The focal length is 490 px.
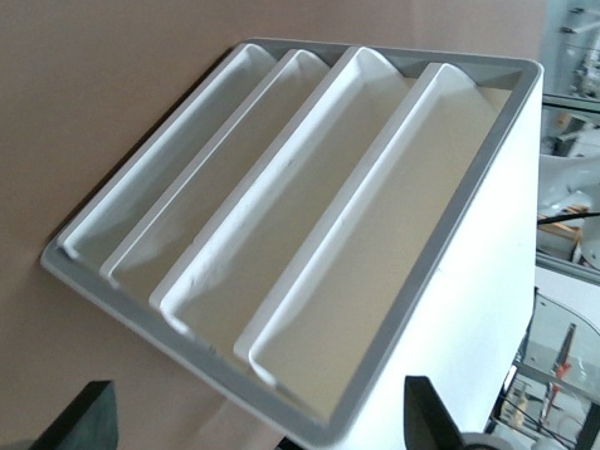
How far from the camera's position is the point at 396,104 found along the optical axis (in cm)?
38.4

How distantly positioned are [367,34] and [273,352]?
524mm

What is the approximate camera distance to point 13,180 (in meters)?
0.351

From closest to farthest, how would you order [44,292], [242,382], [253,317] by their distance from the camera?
[242,382], [253,317], [44,292]

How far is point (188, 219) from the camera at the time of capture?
0.375 meters

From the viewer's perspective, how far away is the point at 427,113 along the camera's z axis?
0.356 meters

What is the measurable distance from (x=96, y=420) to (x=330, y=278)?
0.598ft

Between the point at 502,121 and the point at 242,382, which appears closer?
the point at 242,382

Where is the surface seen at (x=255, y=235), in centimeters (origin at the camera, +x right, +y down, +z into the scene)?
(-3.1, 0.7, 33.8)

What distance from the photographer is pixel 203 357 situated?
27.8 centimetres

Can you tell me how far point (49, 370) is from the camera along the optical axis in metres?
0.423

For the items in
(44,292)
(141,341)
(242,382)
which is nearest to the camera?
(242,382)

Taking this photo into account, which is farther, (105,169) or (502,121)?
(105,169)

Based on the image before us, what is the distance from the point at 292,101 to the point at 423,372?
0.252m

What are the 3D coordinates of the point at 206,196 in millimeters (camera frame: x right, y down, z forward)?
(-73, -22, 382)

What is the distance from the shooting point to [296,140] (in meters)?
0.350

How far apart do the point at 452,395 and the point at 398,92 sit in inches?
9.22

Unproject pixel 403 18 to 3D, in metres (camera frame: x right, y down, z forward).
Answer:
(0.156, -0.314, 0.725)

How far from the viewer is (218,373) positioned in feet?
0.881

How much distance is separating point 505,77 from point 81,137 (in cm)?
32.2

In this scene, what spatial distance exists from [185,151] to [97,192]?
0.083 metres

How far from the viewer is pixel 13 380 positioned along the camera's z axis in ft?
1.306

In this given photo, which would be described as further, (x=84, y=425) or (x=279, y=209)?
(x=279, y=209)
